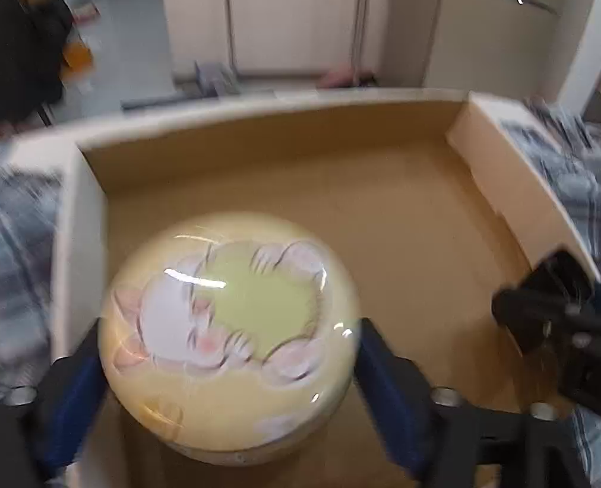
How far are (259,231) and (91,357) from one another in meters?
0.057

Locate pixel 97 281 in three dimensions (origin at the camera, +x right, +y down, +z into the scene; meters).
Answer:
(-0.089, 0.018, 0.144)

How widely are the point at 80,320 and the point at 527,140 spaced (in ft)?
1.098

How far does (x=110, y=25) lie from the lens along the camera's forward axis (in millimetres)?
2031

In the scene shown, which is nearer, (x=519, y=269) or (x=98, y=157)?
(x=98, y=157)

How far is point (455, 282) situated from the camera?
17.8 centimetres

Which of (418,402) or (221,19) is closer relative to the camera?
(418,402)

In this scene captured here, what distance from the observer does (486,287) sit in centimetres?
17.9

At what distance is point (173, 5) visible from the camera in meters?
1.179

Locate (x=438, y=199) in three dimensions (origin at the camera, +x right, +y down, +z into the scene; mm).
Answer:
(84, -25, 208)

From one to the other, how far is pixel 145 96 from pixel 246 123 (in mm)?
1578

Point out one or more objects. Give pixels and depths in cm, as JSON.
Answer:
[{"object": "open cardboard box", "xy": [294, 193], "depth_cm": 19.6}, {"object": "round yellow tin", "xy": [228, 330], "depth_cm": 8.0}]

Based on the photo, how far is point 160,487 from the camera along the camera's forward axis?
0.363ft

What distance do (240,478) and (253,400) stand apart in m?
0.072

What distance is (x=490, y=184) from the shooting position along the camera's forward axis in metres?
0.209

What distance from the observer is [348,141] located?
0.208 metres

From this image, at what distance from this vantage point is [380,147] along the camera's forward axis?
220 mm
